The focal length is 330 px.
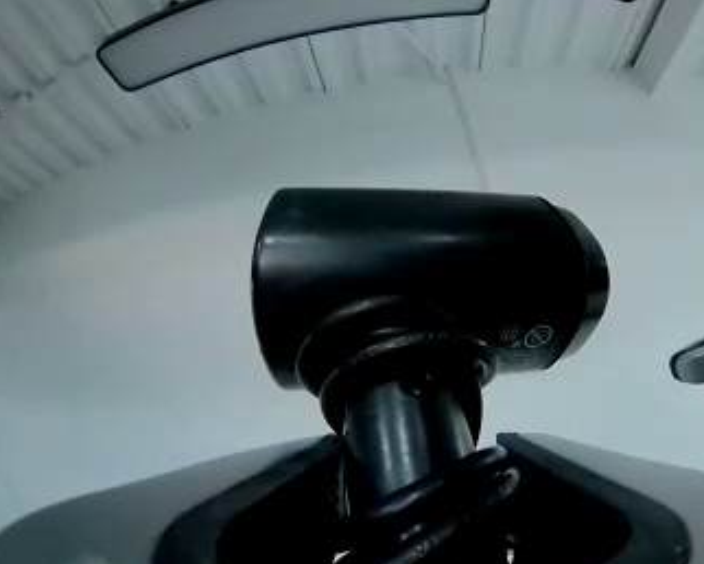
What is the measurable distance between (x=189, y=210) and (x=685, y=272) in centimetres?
194.8

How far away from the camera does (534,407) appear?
0.805 meters

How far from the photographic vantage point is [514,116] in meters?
1.151

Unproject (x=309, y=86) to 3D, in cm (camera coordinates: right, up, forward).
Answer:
(-22.1, 90.0, 140.7)

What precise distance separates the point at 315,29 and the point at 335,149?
1.659ft

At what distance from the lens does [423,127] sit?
1.223 m

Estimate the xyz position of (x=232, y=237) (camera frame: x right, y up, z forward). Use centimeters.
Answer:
(-46.2, 17.0, 126.4)

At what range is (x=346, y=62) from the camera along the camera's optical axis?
1281 mm

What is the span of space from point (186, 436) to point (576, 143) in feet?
5.941

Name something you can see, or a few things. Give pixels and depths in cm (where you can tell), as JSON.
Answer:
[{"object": "black hair dryer", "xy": [429, 285]}, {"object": "long lamp", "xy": [294, 14], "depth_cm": 77.1}]

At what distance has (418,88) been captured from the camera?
1.307 meters

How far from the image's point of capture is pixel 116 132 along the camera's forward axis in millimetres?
1518

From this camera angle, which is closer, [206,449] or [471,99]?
[206,449]

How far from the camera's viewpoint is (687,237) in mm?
824

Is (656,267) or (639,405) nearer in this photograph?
(639,405)

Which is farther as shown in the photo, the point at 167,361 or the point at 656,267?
the point at 167,361

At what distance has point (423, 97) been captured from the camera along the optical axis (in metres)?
1.282

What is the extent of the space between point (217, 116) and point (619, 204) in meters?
1.828
